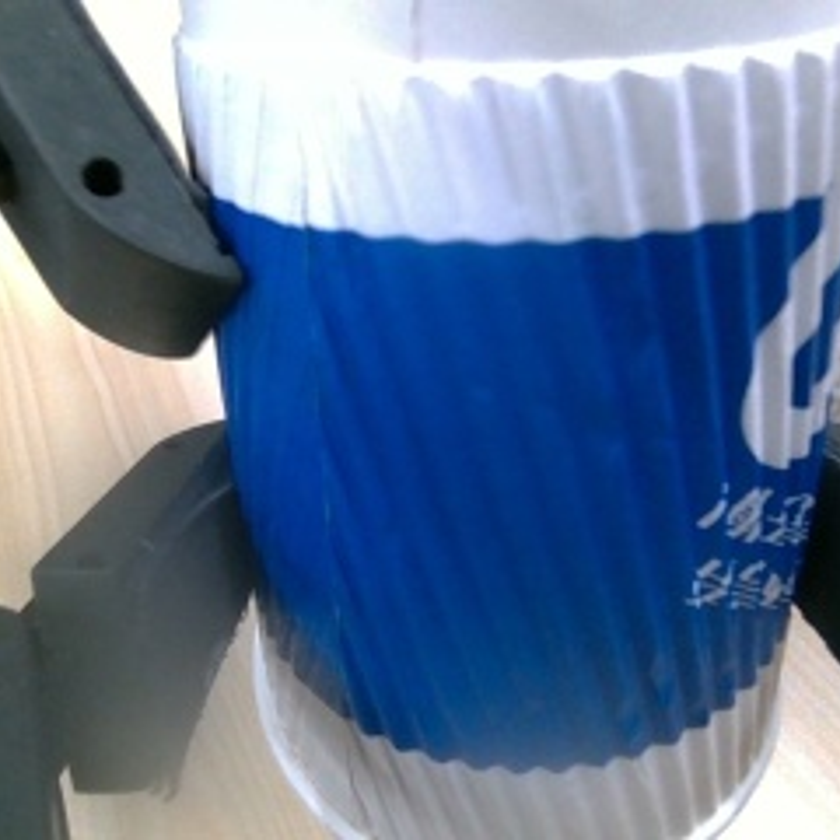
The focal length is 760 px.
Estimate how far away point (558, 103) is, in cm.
4.7
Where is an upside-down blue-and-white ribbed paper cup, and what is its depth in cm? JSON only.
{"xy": [512, 439], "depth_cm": 5.7}
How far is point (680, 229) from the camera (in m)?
0.052
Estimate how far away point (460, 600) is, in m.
0.063
